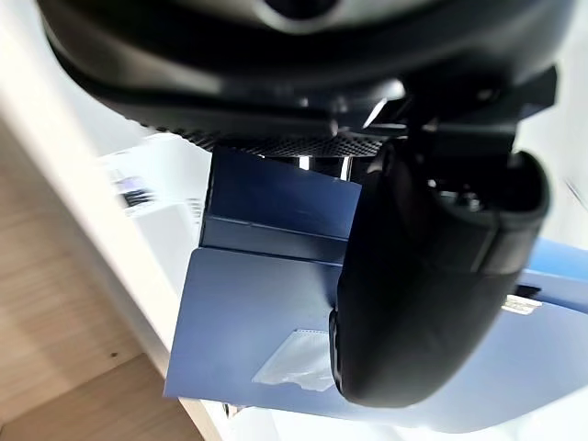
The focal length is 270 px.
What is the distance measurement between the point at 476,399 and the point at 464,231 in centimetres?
19.3

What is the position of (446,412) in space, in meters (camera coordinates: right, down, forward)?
(0.100, 0.128, 0.197)

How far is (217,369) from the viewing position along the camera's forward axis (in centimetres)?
14.4

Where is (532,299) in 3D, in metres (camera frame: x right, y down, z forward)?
(0.089, 0.026, 0.108)

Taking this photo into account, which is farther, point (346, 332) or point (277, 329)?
point (277, 329)

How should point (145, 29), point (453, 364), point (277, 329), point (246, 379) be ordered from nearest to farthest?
1. point (145, 29)
2. point (453, 364)
3. point (277, 329)
4. point (246, 379)

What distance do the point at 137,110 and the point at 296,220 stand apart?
0.050 metres

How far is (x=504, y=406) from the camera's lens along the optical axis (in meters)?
0.193

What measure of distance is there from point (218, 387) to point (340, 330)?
0.115 metres

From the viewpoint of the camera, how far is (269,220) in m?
0.084

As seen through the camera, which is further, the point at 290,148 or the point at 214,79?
the point at 290,148

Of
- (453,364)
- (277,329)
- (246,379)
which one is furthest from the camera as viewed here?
(246,379)

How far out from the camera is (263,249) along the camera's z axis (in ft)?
0.288

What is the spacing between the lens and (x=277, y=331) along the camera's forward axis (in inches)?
4.74

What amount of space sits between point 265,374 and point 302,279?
0.264 ft

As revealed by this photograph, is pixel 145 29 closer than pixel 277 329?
Yes

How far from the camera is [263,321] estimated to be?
11.5 cm

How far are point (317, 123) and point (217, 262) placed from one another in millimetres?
58

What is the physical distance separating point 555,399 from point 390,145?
0.250m

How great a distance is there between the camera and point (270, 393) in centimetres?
16.3

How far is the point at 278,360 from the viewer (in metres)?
0.139

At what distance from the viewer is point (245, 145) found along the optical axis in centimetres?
8.0

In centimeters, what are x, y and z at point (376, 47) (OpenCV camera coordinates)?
(1.2, -3.1, 4.6)
